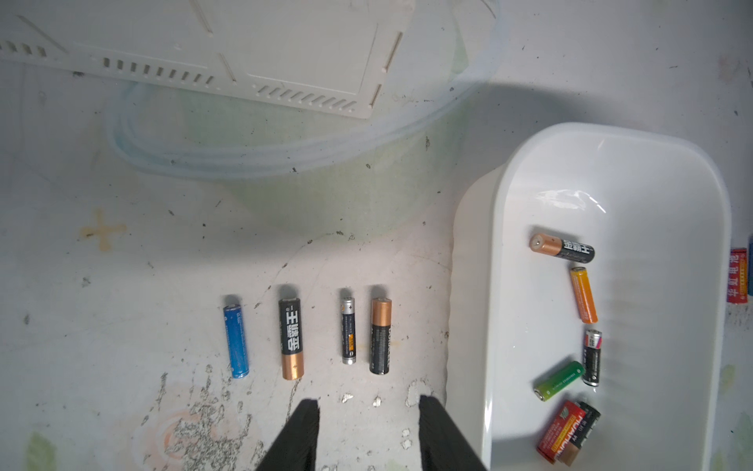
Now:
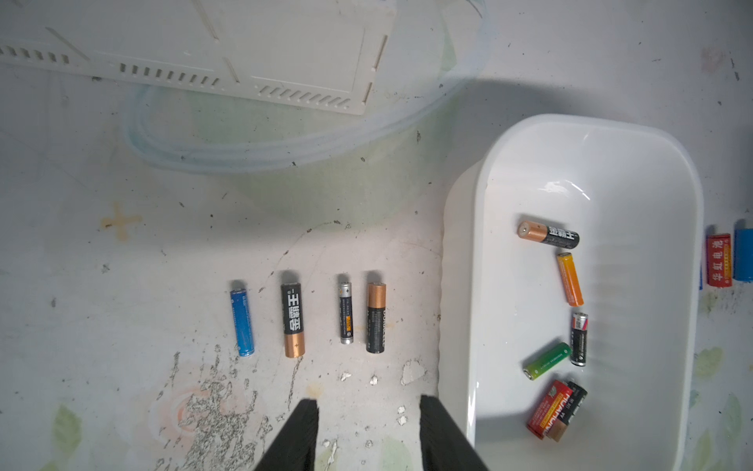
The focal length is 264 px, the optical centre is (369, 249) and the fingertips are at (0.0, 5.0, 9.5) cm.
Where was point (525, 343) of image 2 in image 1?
[537, 361]
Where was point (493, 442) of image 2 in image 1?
[503, 465]
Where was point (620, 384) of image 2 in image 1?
[637, 408]
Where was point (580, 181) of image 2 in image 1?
[596, 193]
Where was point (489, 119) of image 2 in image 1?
[501, 125]
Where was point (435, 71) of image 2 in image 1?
[445, 73]
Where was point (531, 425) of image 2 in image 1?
[542, 448]
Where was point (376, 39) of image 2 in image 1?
[389, 37]
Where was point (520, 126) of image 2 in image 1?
[542, 135]
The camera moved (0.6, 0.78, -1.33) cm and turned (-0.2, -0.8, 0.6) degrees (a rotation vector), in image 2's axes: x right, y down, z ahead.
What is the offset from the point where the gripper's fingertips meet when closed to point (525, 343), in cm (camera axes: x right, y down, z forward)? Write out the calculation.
In image 1: (537, 361)
Lens distortion: small
Without the rotation = (537, 361) rotated by (0.2, 0.8, -0.6) degrees = (543, 359)
Disparity in x = 543 − 525 = 18 px
Pixels from centre = 543 − 369 = 174 px
Depth = (focal length × move right − pixels from centre × move ahead) / disparity = (264 × 0.6 − 174 × (-1.33)) / 18 = (158.4 − (-231.42)) / 18 = 389.82 / 18 = 21.7 cm
Right of the camera ≈ 12.9 cm
Down from the camera ≈ 7.1 cm
Offset = (right, down, depth) − fingertips = (12.9, 7.1, 21.7) − (0.0, 5.0, 9.5) = (12.9, 2.1, 12.2) cm
Is that point where the fingertips would close? no
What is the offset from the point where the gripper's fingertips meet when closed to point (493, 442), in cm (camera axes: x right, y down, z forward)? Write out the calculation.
In image 1: (503, 465)
Lens distortion: small
Without the rotation = (503, 465) rotated by (0.2, 0.8, -0.6) degrees = (510, 464)
Disparity in y = 464 − 442 = 22 px
Pixels from centre = 464 − 249 = 215 px
Depth = (focal length × move down − pixels from centre × move ahead) / disparity = (264 × 0.78 − 215 × (-1.33)) / 22 = (205.92 − (-285.95)) / 22 = 491.87 / 22 = 22.4 cm
Right of the camera ≈ 10.6 cm
Down from the camera ≈ 15.2 cm
Offset = (right, down, depth) − fingertips = (10.6, 15.2, 22.4) − (0.0, 5.0, 9.5) = (10.6, 10.2, 12.9) cm
Is that point where the fingertips would close? no
